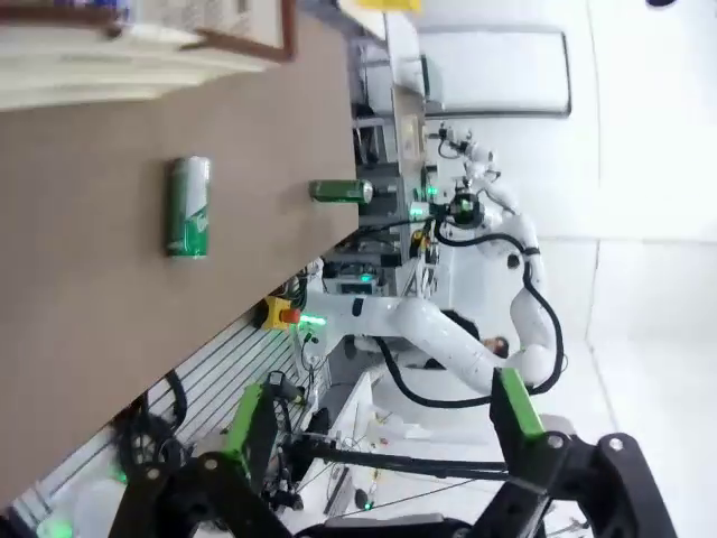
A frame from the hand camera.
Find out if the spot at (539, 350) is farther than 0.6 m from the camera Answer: Yes
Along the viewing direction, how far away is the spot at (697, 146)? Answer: Approx. 3.25 m
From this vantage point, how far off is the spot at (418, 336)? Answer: Approx. 1.02 m
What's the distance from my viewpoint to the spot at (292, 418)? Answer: Approx. 1.13 m
